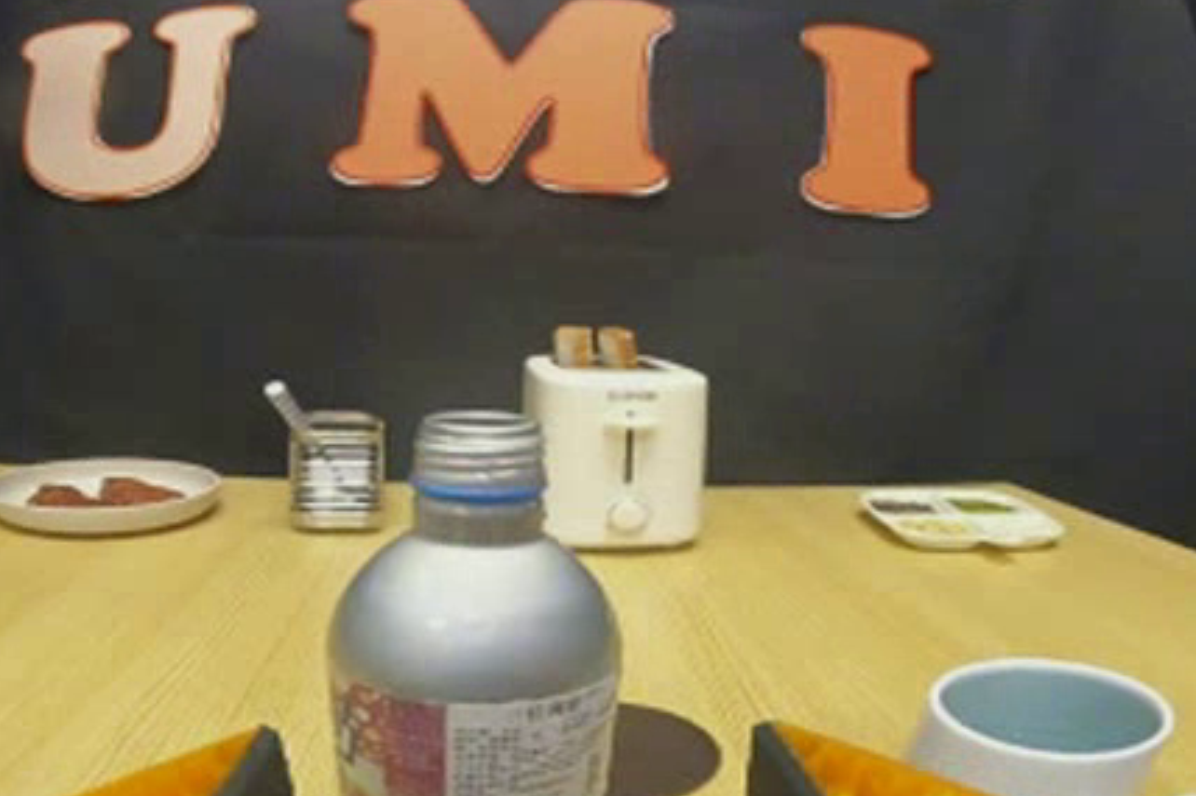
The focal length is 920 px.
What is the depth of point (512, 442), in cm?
19.0
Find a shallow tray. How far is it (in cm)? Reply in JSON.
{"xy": [962, 518], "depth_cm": 68.7}
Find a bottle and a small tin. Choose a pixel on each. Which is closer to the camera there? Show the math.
Bottle: at (473, 699), depth ≈ 17.8 cm
Small tin: at (336, 470), depth ≈ 67.1 cm
Depths: 17.8 < 67.1
Closer: bottle
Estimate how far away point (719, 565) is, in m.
0.608
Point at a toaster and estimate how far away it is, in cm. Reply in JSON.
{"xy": [616, 448], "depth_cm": 62.9}
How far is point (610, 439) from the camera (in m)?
0.629
